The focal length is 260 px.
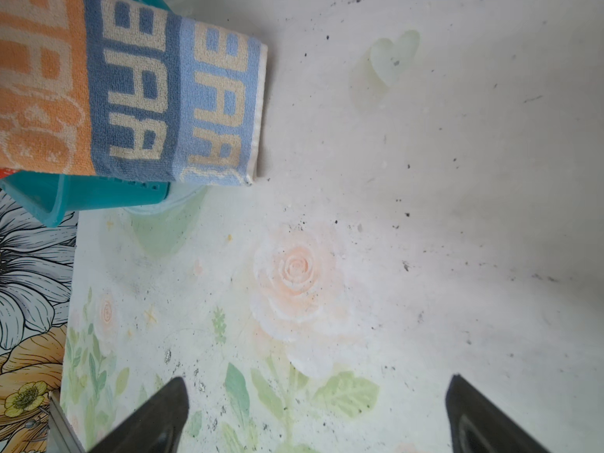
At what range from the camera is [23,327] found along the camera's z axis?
1.732 ft

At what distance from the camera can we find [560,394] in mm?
114

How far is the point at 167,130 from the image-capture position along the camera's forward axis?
0.741 feet

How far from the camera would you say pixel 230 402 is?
0.245 m

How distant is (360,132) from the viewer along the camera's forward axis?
0.188 m

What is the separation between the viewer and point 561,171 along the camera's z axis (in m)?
0.122

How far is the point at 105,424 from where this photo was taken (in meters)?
0.404

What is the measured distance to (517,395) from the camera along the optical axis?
12.3 cm

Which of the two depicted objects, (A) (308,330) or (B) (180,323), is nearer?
(A) (308,330)

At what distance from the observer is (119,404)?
38.0cm

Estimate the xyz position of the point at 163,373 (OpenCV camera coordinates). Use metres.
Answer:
(-0.167, 0.166, 0.318)

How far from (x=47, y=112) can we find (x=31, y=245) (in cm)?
47.7

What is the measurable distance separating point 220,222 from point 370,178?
0.162 meters

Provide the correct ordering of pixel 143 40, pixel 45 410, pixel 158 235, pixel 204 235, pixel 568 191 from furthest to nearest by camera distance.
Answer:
pixel 45 410, pixel 158 235, pixel 204 235, pixel 143 40, pixel 568 191

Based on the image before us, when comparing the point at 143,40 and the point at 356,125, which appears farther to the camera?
the point at 143,40

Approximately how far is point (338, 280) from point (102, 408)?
0.468 m

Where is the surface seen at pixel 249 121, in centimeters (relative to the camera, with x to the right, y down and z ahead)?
(-4.7, -8.7, 24.3)

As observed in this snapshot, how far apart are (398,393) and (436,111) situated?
0.541 ft

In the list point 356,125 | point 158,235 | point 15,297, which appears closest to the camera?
point 356,125

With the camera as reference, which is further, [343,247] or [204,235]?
[204,235]

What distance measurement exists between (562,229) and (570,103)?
0.057m

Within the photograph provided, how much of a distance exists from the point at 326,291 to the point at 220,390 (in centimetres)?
15.7

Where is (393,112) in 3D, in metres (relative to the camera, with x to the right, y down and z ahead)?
(0.061, -0.070, 0.175)
